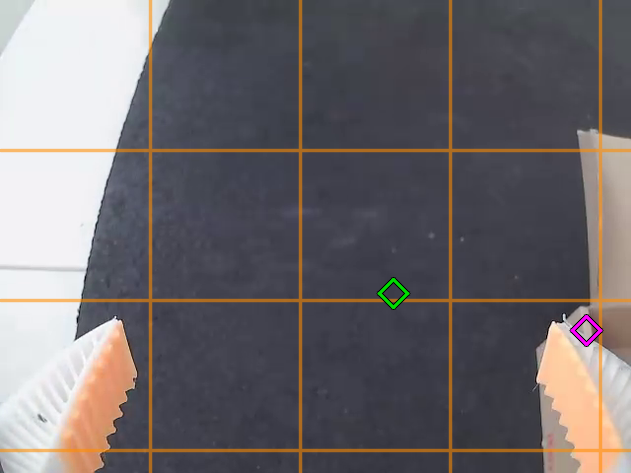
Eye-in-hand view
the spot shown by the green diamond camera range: 42.1 cm
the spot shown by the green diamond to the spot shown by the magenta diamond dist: 15.8 cm
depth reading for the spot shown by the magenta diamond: 31.8 cm
